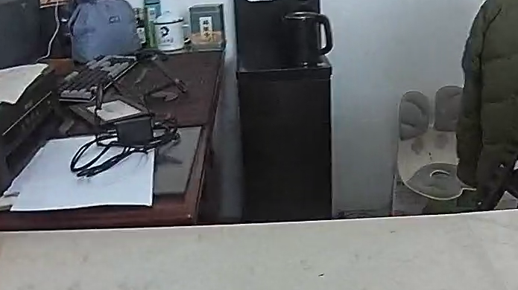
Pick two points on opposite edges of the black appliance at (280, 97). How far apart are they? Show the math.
Actual size ≈ 30.3 cm
Edges: (238, 99), (331, 95)
Size in pixels = √((331 - 238)² + (99 - 95)²) = 93 px
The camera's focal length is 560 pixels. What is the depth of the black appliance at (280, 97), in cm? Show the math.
Depth = focal length × actual size / size in pixels = 560 × 30.3 / 93 = 182.5 cm
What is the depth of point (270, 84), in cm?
178.1
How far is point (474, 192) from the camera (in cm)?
141.6
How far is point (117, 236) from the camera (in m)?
0.66
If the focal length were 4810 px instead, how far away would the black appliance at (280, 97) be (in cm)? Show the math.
Depth = focal length × actual size / size in pixels = 4810 × 30.3 / 93 = 1567.1 cm
